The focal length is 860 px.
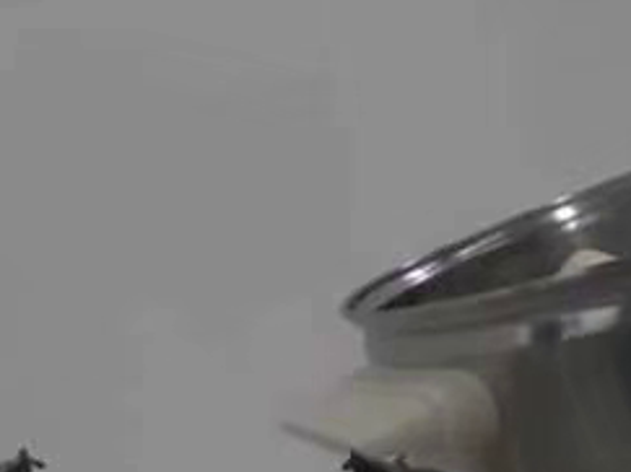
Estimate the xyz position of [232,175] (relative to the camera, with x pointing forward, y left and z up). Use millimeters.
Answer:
(673, 67, 48)

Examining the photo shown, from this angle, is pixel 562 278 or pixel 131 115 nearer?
pixel 562 278

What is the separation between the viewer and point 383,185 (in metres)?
0.702

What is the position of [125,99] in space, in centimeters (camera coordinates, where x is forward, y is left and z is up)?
(65.4, 14.8, 10.6)

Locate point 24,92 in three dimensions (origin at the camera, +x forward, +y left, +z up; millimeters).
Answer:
(635, 224, 112)

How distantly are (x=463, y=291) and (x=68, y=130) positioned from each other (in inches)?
13.49

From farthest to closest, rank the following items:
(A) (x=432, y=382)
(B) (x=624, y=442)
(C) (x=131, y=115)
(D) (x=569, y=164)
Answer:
1. (D) (x=569, y=164)
2. (C) (x=131, y=115)
3. (A) (x=432, y=382)
4. (B) (x=624, y=442)

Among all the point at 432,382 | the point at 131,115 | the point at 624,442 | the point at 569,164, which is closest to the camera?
the point at 624,442

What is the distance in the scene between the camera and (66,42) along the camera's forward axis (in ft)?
2.110

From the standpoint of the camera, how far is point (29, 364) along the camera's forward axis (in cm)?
63.4

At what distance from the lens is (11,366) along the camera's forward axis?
63.0 centimetres

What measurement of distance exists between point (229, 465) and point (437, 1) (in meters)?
0.402

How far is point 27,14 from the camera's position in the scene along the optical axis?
63.6 centimetres

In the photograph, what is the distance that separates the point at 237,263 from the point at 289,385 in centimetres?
10.5

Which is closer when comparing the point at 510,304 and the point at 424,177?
the point at 510,304

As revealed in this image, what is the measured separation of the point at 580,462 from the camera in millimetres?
248

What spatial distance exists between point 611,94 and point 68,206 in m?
0.443

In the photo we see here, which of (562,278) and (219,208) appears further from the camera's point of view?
(219,208)

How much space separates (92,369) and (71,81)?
22.4 cm

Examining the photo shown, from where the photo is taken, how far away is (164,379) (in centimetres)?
65.9

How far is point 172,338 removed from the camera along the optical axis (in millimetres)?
661

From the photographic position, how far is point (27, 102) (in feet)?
2.085

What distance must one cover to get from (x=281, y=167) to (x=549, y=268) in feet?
0.873
